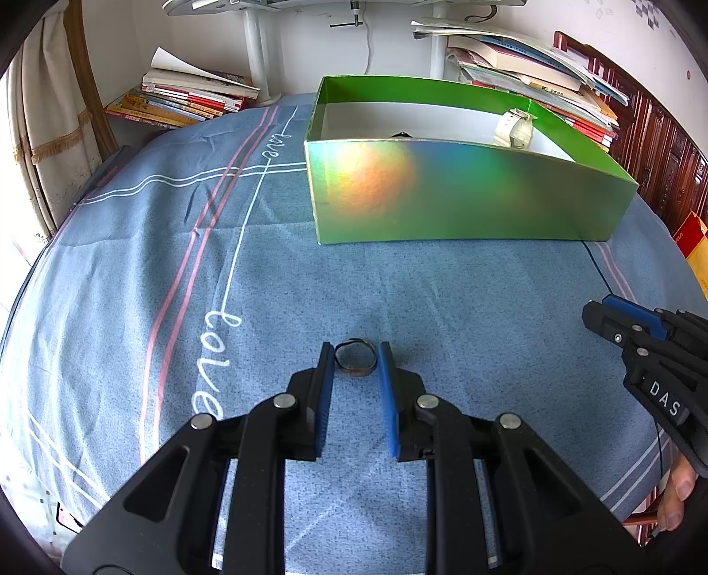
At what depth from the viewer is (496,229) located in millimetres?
169

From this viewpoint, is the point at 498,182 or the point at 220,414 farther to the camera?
the point at 498,182

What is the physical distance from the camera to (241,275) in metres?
0.16

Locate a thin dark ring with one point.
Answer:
[356,370]

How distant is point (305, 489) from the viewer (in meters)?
0.09

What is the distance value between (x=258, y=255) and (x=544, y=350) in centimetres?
18.9

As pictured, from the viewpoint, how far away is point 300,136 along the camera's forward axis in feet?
0.96

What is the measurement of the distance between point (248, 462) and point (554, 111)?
20.50 inches

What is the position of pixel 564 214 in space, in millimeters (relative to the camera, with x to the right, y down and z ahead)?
(158, -50, 155)

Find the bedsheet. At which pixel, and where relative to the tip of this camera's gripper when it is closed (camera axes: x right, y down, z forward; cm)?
[310,288], offset (-2.5, -3.1, 2.7)

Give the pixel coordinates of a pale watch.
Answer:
(513, 128)

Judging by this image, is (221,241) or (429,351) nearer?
(429,351)

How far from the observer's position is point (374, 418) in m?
0.11

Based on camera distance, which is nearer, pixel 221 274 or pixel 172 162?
pixel 221 274

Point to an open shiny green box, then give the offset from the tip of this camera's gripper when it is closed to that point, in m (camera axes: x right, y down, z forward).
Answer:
(465,195), offset (0.066, -0.085, 0.015)

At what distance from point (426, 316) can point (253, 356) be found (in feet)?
0.31

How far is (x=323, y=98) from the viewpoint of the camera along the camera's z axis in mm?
214

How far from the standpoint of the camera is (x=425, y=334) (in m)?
0.14

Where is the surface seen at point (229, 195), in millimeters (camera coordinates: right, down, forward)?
(-113, -78, 221)

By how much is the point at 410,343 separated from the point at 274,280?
0.288ft

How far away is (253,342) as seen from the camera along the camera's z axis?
13.6 cm
